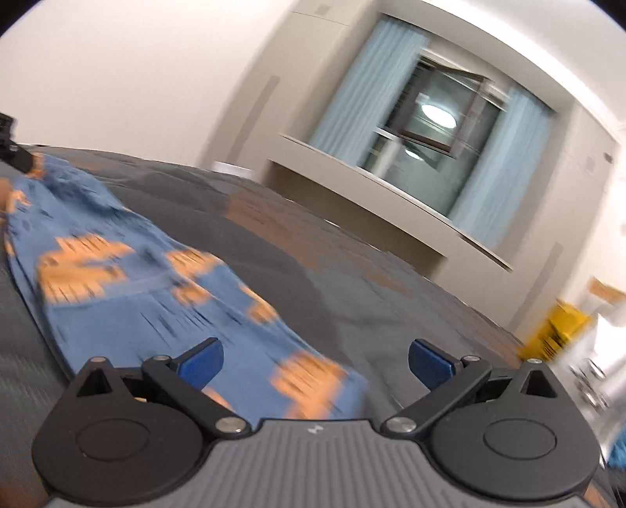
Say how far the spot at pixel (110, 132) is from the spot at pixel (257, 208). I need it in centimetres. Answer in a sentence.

The 3D distance between the spot at pixel (110, 132) and the spot at pixel (257, 208) comes to 119.6 centimetres.

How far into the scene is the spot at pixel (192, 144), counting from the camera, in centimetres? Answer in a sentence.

The estimated depth of the spot at pixel (192, 144) from the camera is 182.1 centimetres.

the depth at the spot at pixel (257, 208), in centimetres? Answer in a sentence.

Measured from the camera, the spot at pixel (257, 208) is 80.5 centimetres away.

